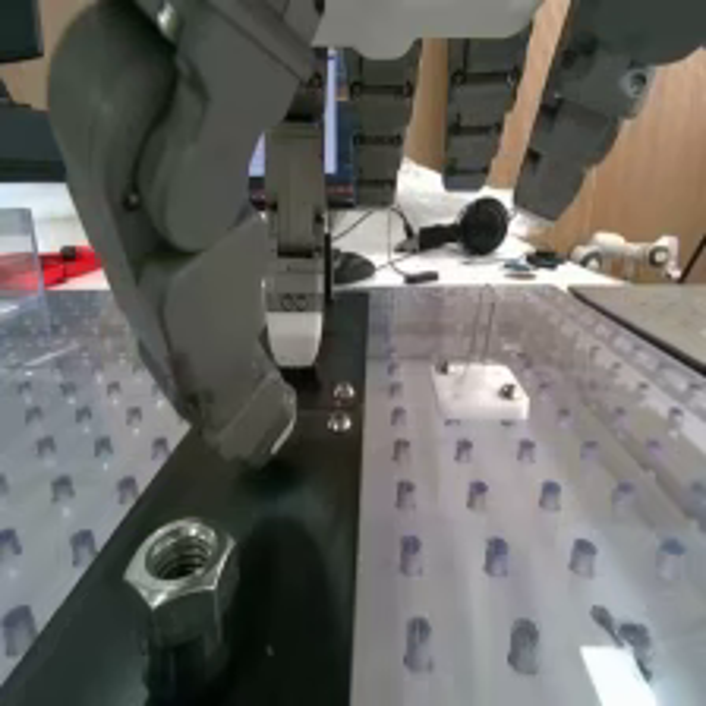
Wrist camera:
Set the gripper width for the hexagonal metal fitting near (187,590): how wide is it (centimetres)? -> That'd be about 2cm.
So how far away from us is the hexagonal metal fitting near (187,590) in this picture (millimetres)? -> 78mm.
